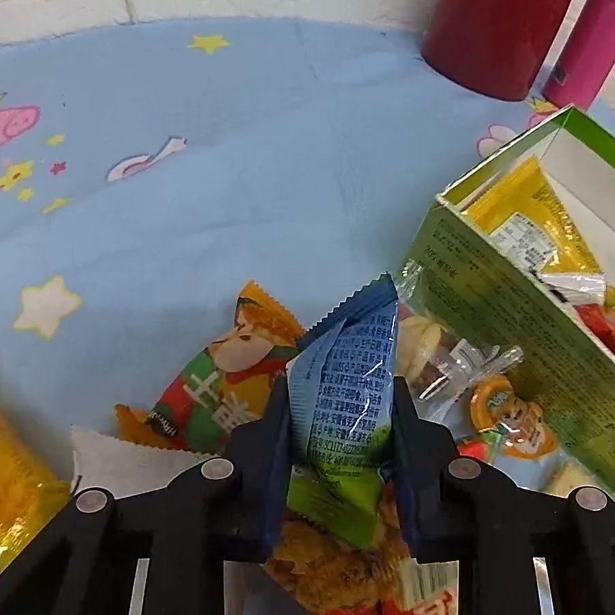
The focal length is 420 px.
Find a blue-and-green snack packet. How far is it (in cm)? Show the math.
Location: (340, 375)
Endpoints: (290, 406), (391, 412)
Span in pixels = √((391 - 290)² + (412 - 406)²) = 101 px
True span ≈ 2.6 cm
Distance from the camera = focal length × true span / span in pixels = 420 × 2.6 / 101 = 10.8 cm
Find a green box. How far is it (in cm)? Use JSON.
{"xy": [583, 385], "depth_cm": 15.9}
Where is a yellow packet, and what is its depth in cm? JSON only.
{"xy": [5, 490], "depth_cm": 10.0}
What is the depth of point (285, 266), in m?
0.22
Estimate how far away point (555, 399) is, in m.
0.18
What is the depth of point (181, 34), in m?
0.37
